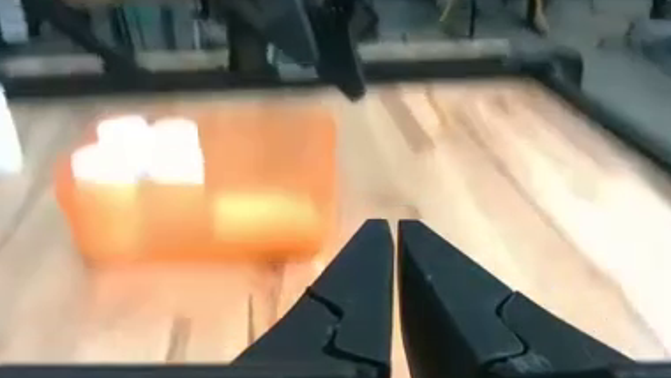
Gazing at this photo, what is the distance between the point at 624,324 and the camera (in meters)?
0.336

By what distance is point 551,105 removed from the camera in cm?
65.3

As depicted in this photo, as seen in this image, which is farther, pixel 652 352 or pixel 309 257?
pixel 309 257

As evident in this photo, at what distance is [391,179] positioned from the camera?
1.642 feet

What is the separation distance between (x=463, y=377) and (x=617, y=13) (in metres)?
5.248

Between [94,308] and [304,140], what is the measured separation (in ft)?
0.593

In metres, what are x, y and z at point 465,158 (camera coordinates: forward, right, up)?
(0.534, 0.121, 0.029)

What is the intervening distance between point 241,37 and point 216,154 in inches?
12.96

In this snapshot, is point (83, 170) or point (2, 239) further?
point (2, 239)

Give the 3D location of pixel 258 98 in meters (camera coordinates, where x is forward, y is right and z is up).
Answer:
(0.690, -0.092, 0.110)

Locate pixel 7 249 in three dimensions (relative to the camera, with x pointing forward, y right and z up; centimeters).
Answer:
(41.2, -23.1, -4.3)

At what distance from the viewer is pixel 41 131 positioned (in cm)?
60.1

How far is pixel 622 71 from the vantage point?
336.5 cm

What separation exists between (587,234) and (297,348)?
40.4 cm

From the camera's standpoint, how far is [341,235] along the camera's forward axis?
425mm

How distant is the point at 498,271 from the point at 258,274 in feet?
0.520

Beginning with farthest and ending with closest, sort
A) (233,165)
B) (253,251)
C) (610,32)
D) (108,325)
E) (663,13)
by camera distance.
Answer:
(610,32)
(663,13)
(233,165)
(253,251)
(108,325)

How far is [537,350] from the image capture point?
61 mm

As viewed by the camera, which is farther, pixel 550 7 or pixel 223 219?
pixel 550 7

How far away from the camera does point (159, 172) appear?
396 mm

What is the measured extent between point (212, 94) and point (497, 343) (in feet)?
2.198

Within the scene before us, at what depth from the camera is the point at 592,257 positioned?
394 millimetres

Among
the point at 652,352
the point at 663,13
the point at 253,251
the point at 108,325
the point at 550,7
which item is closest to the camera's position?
the point at 652,352
